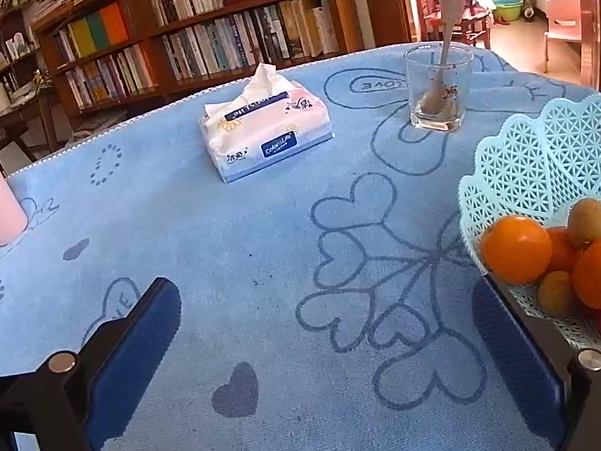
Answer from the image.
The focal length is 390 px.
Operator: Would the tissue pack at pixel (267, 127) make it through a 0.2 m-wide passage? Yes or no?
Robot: yes
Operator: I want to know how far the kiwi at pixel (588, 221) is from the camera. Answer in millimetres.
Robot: 174 mm.
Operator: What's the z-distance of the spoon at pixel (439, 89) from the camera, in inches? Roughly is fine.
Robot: About 14 in.
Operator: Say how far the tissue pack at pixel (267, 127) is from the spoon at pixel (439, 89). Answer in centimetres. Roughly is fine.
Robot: Approximately 18 cm.
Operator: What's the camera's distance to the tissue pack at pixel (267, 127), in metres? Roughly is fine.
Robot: 0.39 m or so.
